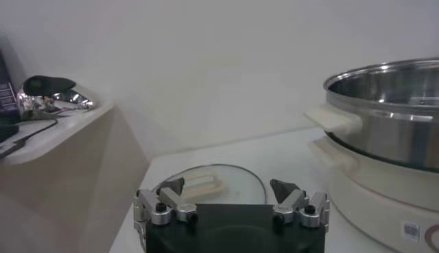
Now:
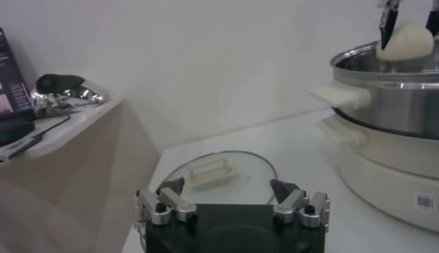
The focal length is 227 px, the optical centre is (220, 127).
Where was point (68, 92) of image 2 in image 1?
[57, 95]
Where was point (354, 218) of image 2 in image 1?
[342, 243]
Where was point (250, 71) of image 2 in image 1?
[244, 86]
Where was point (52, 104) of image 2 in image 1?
[39, 106]
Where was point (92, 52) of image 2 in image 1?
[85, 56]
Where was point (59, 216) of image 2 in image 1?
[37, 223]
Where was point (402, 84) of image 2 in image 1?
[392, 113]
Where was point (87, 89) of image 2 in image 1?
[77, 94]
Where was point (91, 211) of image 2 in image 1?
[73, 219]
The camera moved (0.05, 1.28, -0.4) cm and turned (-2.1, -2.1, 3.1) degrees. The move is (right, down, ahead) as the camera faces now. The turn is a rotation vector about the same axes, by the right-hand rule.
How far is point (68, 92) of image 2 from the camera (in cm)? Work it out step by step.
Match in image 1: (57, 95)
Lens distortion: small
With the camera's turn undone = (57, 95) rotated by (2.1, 2.1, -3.1) degrees = (67, 96)
Disparity in y = 96 − 92 = 4 px, too small to triangulate
Estimated depth ≈ 60.1 cm
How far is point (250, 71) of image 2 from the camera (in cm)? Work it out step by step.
Match in image 1: (244, 86)
Lens distortion: small
With the camera's turn undone = (244, 86) rotated by (2.1, 2.1, -3.1) degrees = (250, 76)
Disparity in y = 76 − 71 = 5 px, too small to triangulate
Estimated depth ≈ 67.0 cm
